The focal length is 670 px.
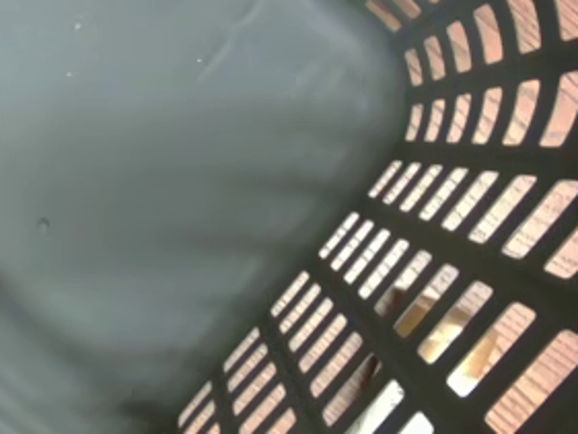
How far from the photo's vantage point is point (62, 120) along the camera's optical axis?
33.3 cm

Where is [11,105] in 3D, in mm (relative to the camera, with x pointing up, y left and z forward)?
(57, 142, 330)

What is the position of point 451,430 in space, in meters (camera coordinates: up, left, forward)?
(-0.050, -0.037, 0.158)

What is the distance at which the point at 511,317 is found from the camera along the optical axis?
0.17 meters

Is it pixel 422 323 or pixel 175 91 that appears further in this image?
pixel 175 91

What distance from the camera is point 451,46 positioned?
28.6cm

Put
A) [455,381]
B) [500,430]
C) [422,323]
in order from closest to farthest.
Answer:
[500,430] → [455,381] → [422,323]

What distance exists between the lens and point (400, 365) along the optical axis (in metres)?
0.20

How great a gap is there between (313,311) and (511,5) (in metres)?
0.14

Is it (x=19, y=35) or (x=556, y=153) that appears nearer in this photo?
(x=556, y=153)

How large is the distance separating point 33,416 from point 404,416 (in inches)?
9.50

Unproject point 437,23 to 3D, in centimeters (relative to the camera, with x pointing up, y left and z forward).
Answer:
(7.8, -5.9, 28.8)

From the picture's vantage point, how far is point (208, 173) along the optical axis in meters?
0.34

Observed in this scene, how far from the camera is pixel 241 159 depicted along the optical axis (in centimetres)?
34.4

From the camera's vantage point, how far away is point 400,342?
209 millimetres

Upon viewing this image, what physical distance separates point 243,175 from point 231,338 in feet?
0.28

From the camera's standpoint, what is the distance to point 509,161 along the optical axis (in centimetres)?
22.8

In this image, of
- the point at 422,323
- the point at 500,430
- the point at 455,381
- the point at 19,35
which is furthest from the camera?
the point at 19,35

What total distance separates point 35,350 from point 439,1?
0.836 feet

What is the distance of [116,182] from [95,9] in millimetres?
86

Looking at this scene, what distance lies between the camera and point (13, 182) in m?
0.33

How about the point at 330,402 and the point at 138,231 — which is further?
the point at 138,231

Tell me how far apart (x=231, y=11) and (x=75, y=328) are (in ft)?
0.59
